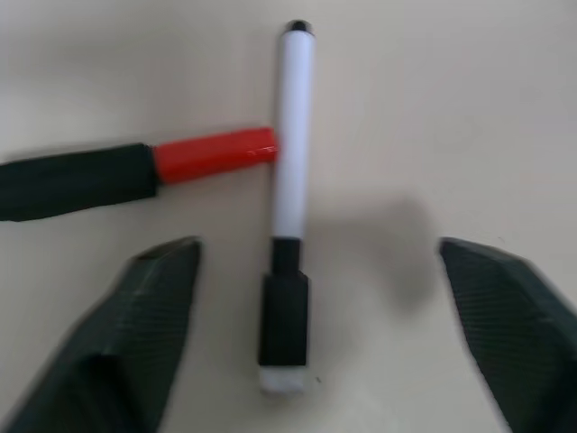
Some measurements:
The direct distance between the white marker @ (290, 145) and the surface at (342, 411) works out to 79 millimetres.
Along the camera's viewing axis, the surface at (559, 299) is 64 millimetres out.
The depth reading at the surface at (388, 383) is 101 millimetres.
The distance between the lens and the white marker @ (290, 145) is 109 millimetres.
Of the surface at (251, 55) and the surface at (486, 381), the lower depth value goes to the surface at (486, 381).
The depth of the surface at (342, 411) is 100 millimetres.
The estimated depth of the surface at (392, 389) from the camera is 101 millimetres.
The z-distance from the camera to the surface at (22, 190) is 93 millimetres.
